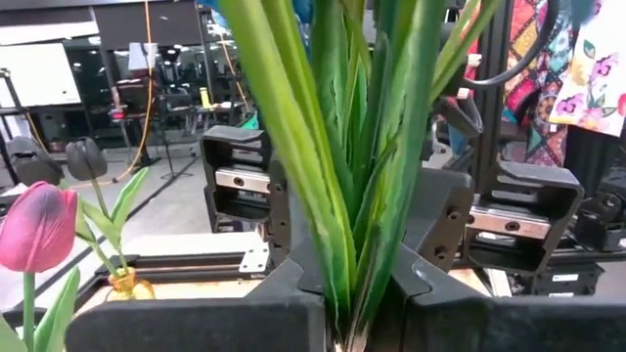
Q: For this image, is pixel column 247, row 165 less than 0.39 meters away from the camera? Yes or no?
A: Yes.
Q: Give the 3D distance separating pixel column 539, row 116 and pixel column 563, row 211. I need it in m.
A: 3.21 meters.
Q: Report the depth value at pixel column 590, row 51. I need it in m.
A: 2.11 meters.
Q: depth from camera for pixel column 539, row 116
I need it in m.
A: 2.72 meters.
